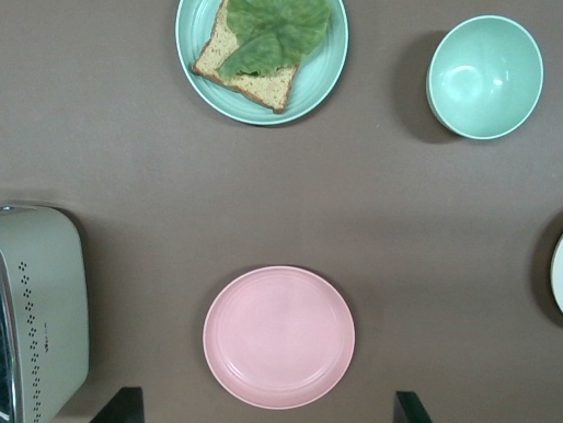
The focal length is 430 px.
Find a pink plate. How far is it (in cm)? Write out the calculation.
Position in the image: (278, 336)
Edge pixels: (204, 337), (354, 337)
Apparent span = 354 − 204 = 150 px
Physical span ≈ 20.2 cm
Distance = focal length × physical span ÷ apparent span = 430 × 20.2 ÷ 150 = 57.9 cm
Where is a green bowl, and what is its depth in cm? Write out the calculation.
Position in the image: (485, 70)
Edge pixels: (485, 15), (485, 138)
Apparent span = 138 − 15 = 123 px
Physical span ≈ 13.6 cm
Distance = focal length × physical span ÷ apparent span = 430 × 13.6 ÷ 123 = 47.5 cm
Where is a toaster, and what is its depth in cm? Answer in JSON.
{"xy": [13, 276], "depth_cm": 38.8}
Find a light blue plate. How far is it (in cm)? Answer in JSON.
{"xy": [320, 70], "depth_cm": 51.5}
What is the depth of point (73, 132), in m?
0.518
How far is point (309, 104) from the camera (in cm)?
51.6
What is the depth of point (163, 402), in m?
0.591
